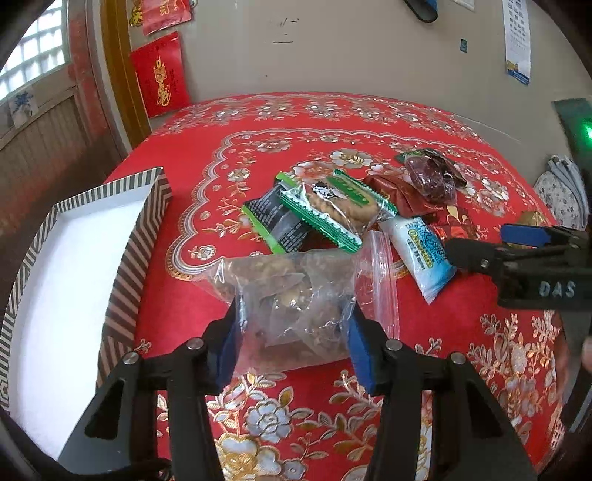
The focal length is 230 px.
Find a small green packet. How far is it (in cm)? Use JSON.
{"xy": [280, 228], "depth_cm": 16.5}
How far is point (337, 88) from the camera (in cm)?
52.8
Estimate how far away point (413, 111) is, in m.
0.460
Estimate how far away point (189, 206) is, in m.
0.220
